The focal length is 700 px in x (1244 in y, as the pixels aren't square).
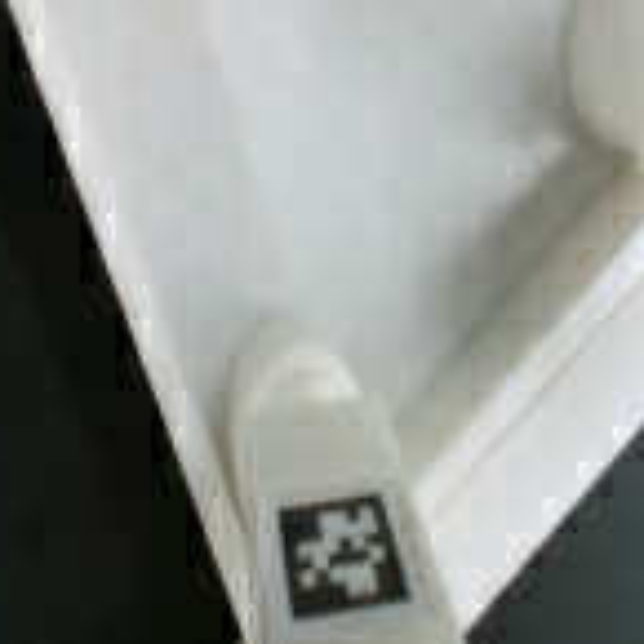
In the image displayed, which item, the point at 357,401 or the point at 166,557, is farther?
the point at 166,557

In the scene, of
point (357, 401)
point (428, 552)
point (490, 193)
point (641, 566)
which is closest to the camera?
point (428, 552)

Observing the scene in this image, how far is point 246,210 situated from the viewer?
0.183 meters

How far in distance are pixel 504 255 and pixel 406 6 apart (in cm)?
4.9

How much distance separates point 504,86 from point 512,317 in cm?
3.6

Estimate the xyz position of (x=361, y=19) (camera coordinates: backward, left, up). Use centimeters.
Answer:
(-18.6, -1.0, 4.5)

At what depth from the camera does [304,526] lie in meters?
0.124

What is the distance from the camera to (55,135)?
0.568 feet

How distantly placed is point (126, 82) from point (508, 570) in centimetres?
11.9

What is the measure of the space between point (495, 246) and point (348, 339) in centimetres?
4.5

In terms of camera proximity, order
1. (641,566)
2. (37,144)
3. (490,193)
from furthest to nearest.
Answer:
(641,566)
(490,193)
(37,144)

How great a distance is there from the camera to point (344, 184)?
7.43 inches

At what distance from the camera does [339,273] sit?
0.191 m

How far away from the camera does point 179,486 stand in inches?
7.49

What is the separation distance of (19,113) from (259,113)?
2.32 inches

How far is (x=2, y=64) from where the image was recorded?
0.169 metres

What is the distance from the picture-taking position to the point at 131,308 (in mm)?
152

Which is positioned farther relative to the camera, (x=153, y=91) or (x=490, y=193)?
(x=490, y=193)

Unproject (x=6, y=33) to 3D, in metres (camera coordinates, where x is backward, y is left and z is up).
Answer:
(-0.168, 0.076, 0.039)

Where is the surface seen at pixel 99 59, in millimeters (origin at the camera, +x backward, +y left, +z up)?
(-171, 54, 36)

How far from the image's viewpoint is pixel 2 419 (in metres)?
0.177

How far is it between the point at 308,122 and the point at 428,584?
0.301 feet
